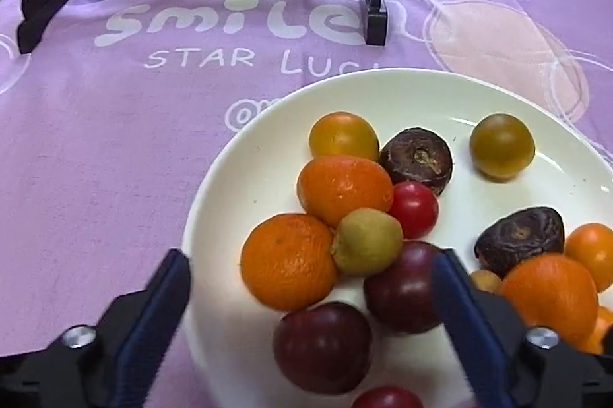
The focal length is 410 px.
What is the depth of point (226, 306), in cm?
16.8
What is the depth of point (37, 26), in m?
0.34
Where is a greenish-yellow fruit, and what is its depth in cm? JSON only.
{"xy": [367, 242], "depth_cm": 14.7}
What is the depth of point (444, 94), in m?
0.26
